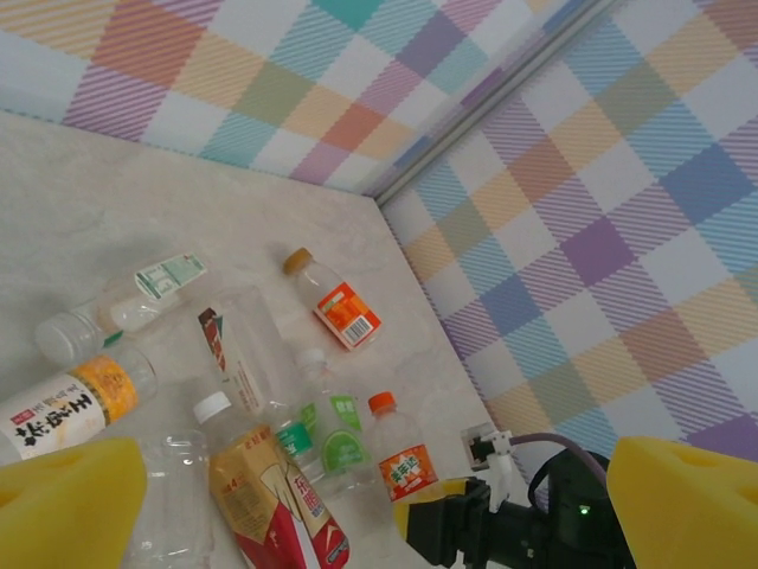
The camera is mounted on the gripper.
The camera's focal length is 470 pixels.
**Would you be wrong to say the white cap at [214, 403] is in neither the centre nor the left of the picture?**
yes

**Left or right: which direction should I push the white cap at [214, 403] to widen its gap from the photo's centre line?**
left

